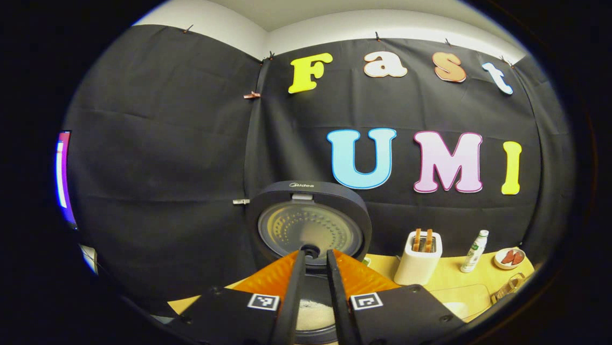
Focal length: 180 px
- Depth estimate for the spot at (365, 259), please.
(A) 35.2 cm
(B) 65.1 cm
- (B)
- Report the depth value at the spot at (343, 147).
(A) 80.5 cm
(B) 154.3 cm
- (A)
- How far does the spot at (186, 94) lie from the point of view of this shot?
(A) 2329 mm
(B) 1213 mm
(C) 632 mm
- (C)
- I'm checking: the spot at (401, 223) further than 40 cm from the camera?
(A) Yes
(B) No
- (A)
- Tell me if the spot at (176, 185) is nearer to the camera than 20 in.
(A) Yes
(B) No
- (B)
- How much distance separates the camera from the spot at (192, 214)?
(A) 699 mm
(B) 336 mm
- (A)
